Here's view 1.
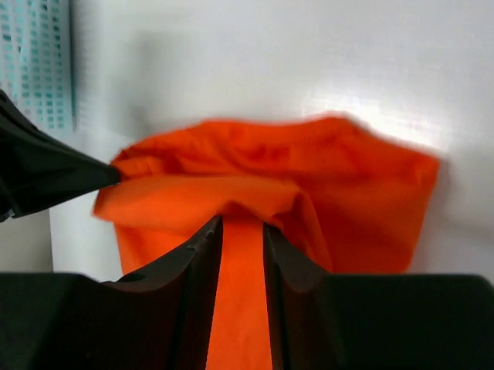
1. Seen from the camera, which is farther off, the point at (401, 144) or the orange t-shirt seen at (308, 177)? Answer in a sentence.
In terms of distance to the camera, between the point at (401, 144) and the orange t-shirt seen at (308, 177) the larger belongs to the orange t-shirt seen at (308, 177).
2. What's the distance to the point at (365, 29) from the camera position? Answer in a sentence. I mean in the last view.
The z-distance from the camera to the point at (365, 29) is 15.6 centimetres.
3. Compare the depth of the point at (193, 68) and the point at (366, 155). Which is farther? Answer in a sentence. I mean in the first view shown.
From the camera's viewpoint, the farther of the point at (193, 68) and the point at (366, 155) is the point at (193, 68).
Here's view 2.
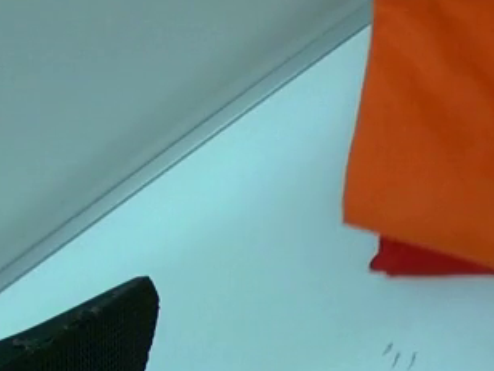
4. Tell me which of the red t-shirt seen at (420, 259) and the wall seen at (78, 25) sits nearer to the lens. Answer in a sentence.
The nearer to the camera, of the red t-shirt seen at (420, 259) and the wall seen at (78, 25), is the red t-shirt.
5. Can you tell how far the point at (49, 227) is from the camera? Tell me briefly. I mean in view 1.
The point at (49, 227) is at a depth of 67.0 centimetres.
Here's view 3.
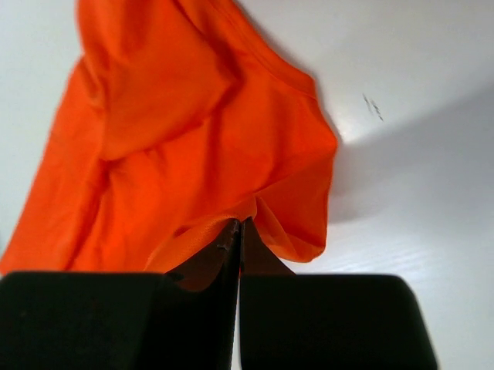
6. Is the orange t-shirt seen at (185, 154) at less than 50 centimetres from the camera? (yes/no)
Yes
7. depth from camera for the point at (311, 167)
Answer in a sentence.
From where the picture was taken, the point at (311, 167) is about 23.2 centimetres away.
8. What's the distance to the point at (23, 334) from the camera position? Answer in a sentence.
The photo places the point at (23, 334) at a depth of 3.0 centimetres.
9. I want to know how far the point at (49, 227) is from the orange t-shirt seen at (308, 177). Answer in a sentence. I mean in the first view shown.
The 3D distance between the point at (49, 227) and the orange t-shirt seen at (308, 177) comes to 70.1 centimetres.
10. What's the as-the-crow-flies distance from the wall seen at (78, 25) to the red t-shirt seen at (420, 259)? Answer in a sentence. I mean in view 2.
A straight line from the wall seen at (78, 25) to the red t-shirt seen at (420, 259) would be 33.8 centimetres long.
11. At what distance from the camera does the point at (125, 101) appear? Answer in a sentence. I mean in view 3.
Measured from the camera, the point at (125, 101) is 28.9 centimetres away.
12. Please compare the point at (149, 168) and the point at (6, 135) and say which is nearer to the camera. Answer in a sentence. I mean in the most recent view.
Comparing how far the point at (149, 168) and the point at (6, 135) are from the camera, the nearer is the point at (149, 168).
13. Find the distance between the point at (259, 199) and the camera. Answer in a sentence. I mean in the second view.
The z-distance from the camera to the point at (259, 199) is 60.5 centimetres.
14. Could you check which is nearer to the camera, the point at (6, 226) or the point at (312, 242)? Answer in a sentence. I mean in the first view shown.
Weighing the point at (6, 226) against the point at (312, 242) for camera distance, the nearer is the point at (312, 242).
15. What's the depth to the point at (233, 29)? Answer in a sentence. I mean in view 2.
The photo places the point at (233, 29) at a depth of 61.0 centimetres.
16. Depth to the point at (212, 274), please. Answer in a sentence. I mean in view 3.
The camera is separated from the point at (212, 274) by 7.8 centimetres.
